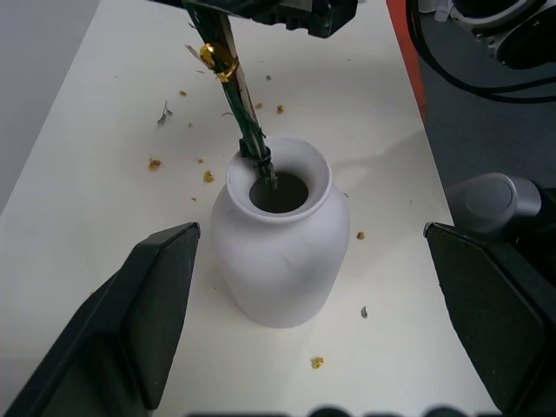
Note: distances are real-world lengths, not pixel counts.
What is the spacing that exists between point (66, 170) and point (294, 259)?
27.0cm

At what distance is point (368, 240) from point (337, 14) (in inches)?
7.62

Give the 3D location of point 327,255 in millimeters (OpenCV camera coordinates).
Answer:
(24, 22, 167)

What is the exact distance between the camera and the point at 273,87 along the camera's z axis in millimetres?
368

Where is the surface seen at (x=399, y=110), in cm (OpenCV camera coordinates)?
(12.5, -10.3, 35.1)

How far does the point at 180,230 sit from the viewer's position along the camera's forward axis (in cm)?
9.2

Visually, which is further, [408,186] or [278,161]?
[408,186]

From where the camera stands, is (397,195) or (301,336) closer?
(301,336)

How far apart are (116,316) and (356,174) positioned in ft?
0.90

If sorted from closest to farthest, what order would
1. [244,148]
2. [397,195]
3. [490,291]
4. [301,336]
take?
[490,291] < [244,148] < [301,336] < [397,195]

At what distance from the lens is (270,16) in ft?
0.40

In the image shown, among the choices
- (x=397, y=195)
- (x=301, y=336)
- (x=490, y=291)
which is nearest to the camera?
(x=490, y=291)

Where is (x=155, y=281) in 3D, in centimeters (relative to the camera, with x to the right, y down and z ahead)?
(-2.6, 1.5, 7.1)

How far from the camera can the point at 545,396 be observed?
61 millimetres

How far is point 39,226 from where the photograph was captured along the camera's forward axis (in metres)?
0.29

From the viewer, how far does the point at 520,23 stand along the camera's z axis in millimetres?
246

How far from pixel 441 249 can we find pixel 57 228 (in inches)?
12.02

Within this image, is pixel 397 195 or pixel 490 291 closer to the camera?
pixel 490 291

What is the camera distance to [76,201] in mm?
302

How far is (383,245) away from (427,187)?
0.07 metres

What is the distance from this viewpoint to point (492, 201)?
1.358 ft

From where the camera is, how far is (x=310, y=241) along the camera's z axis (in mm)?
157

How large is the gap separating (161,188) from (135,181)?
27 millimetres
